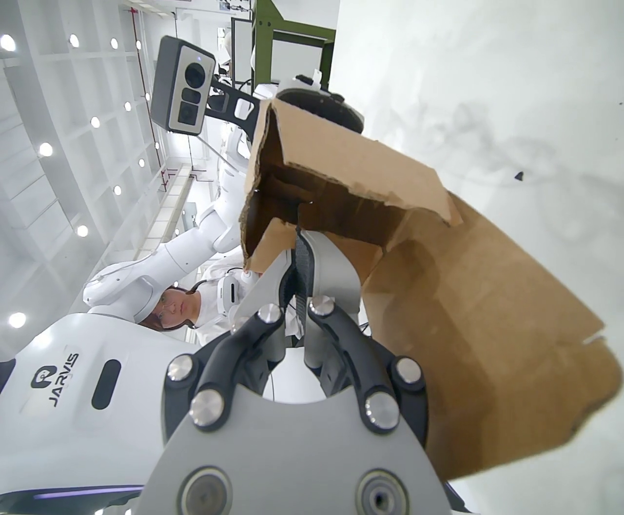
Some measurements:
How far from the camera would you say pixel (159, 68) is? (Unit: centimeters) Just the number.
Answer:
17.1
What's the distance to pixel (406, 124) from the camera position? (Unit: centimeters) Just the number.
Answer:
31.9
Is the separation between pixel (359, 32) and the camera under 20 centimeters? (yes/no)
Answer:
no
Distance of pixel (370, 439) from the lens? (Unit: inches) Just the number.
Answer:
2.0
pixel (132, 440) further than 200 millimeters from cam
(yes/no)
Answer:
yes
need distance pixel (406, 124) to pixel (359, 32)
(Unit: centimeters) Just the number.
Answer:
24.2
